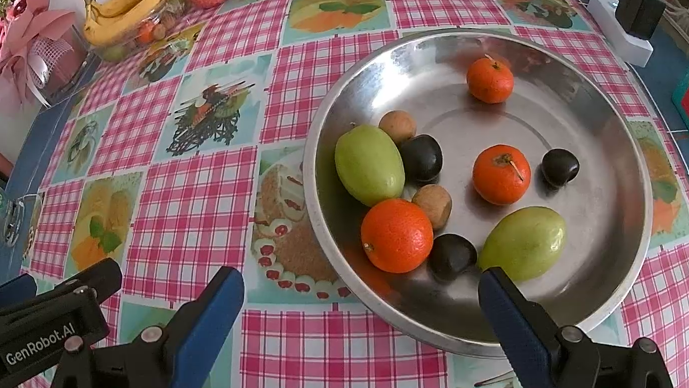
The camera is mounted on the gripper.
For the metal bowl near (554, 108) and the tangerine near (395, 230), which is farther from the camera? the metal bowl
Please tell me the depth of the green fruit near (370, 169) as seen from the camera. Use cm. A rough figure will do. 17 centimetres
Teleop here, how wide is the tangerine near (395, 230) so I can set the jaws? Use cm. A rough figure will do. 4 centimetres
